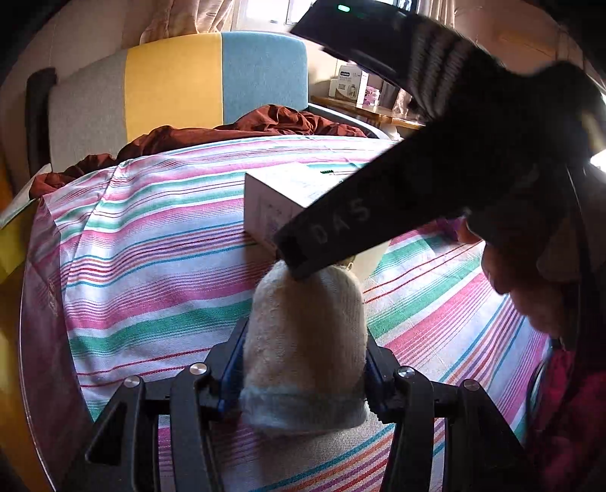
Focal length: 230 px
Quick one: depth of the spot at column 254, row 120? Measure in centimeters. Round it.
It's 48cm away.
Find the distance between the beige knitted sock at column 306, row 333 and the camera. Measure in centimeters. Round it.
I'd estimate 8cm.
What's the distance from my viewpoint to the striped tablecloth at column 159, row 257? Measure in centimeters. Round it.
Around 15cm.
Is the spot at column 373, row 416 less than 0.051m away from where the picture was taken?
Nope
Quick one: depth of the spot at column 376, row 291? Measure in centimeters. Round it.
15cm.
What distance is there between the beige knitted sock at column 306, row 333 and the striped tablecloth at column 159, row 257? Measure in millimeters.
About 128mm, straight-line.
